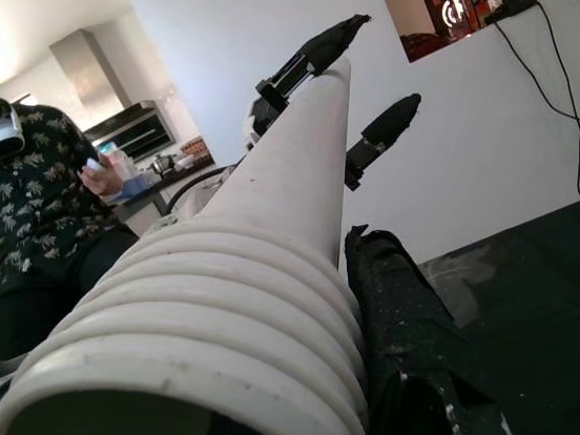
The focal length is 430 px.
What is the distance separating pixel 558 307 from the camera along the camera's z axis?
0.326 metres

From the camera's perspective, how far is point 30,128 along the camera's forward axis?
1.186 m

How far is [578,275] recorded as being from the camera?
34.5 cm

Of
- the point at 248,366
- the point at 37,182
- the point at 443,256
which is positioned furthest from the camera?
the point at 37,182

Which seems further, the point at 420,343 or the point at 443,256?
the point at 443,256

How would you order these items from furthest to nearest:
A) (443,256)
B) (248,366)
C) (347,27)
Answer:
1. (443,256)
2. (347,27)
3. (248,366)

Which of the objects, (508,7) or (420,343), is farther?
(508,7)

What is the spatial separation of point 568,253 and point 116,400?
408 millimetres

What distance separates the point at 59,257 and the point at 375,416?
1338mm

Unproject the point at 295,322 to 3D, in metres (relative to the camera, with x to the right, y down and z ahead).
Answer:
(0.001, 0.017, 0.069)

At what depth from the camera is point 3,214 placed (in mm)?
1172

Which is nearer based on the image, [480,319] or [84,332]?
[84,332]

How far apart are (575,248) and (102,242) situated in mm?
1218

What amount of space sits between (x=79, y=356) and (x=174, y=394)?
0.052 ft

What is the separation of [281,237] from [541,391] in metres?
0.274

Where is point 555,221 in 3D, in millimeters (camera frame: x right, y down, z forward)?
(269, 4, 430)

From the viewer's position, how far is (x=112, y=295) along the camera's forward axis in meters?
0.074

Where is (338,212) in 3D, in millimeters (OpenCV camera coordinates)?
(13, -1, 116)

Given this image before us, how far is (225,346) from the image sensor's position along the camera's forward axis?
65mm

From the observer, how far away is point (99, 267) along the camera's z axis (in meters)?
1.233

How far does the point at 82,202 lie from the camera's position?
128.4 cm

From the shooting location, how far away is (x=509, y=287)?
37.7 centimetres

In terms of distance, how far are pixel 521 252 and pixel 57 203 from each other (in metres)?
1.209
